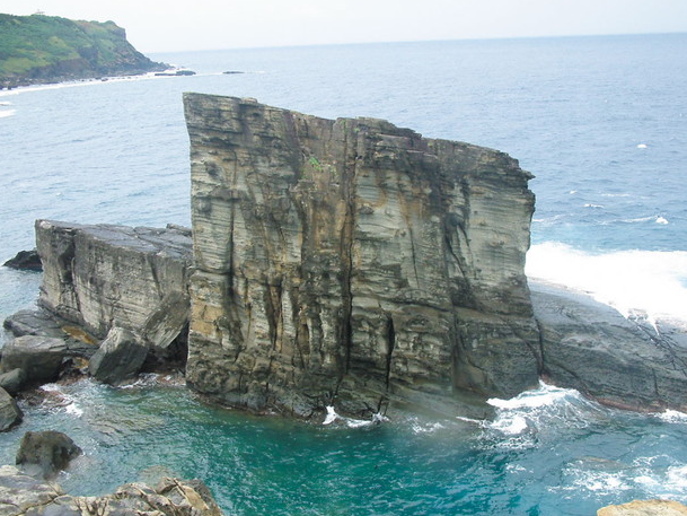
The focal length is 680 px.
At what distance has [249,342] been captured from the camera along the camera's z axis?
3686cm

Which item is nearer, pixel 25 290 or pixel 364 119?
pixel 364 119

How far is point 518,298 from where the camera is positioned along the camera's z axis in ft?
118

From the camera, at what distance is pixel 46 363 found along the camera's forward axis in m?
38.4

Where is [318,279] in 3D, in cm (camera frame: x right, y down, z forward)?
(-129, 111, 3512)

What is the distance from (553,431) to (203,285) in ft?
64.1

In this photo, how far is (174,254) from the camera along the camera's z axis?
4121cm

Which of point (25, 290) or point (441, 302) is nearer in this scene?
point (441, 302)

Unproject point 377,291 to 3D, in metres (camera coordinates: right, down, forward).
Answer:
(1.75, 1.75, 35.12)

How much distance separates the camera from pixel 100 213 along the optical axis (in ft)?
232

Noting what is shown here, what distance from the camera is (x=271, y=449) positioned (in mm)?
31639

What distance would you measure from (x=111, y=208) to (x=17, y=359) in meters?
37.4

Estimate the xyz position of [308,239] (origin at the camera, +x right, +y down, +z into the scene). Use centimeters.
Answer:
(-182, -94, 3525)

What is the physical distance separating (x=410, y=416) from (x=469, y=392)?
3474 millimetres

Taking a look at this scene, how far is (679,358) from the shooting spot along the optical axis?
1366 inches

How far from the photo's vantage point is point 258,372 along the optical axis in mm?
36226

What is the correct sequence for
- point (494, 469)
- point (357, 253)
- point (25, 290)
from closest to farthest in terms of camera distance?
point (494, 469), point (357, 253), point (25, 290)

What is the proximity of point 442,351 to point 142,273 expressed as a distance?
1925cm

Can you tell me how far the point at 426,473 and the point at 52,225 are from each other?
101 ft

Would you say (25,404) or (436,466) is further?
(25,404)

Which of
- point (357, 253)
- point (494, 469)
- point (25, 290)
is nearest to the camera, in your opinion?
point (494, 469)

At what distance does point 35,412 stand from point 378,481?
18755mm

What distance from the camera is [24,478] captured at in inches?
806
